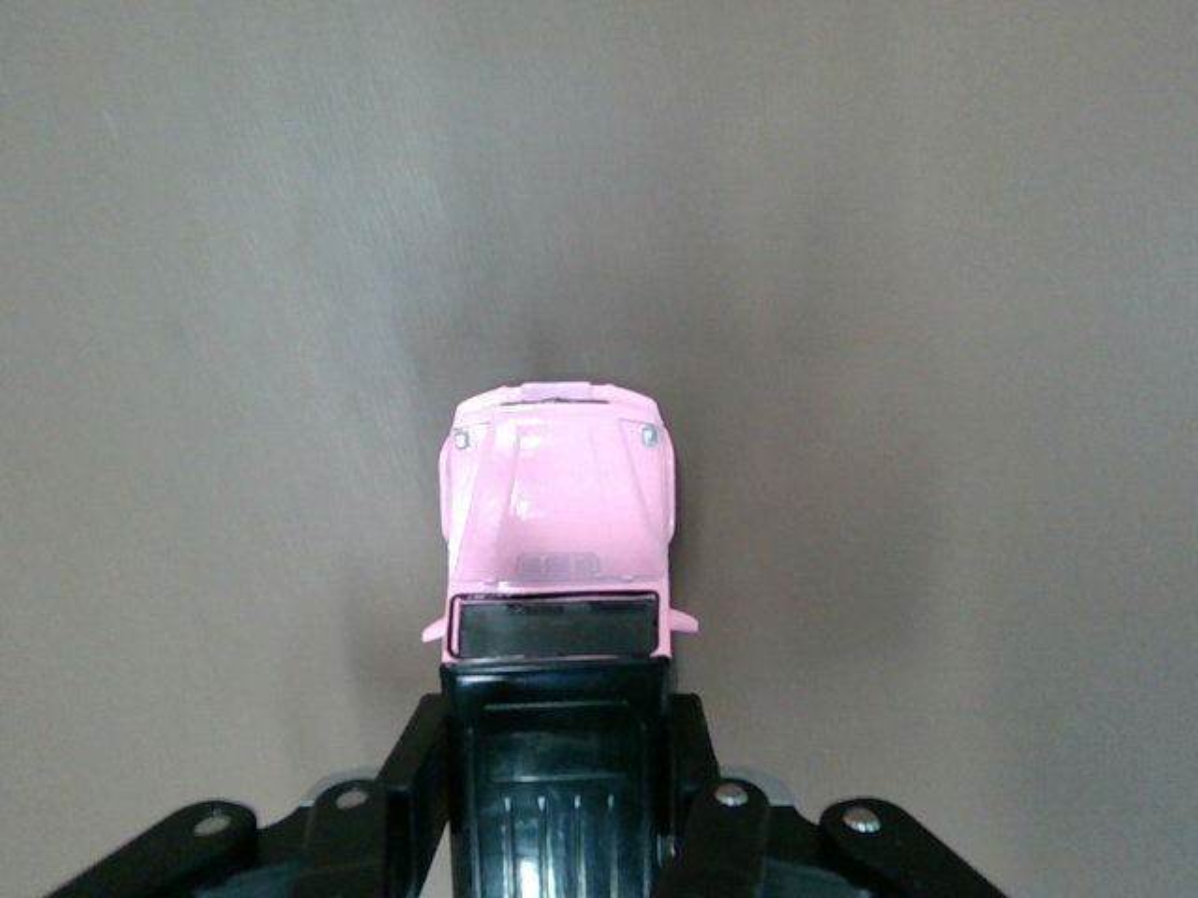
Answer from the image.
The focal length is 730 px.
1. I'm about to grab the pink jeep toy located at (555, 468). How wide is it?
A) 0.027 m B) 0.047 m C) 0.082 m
B
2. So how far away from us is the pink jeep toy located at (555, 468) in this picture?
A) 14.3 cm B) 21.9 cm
A
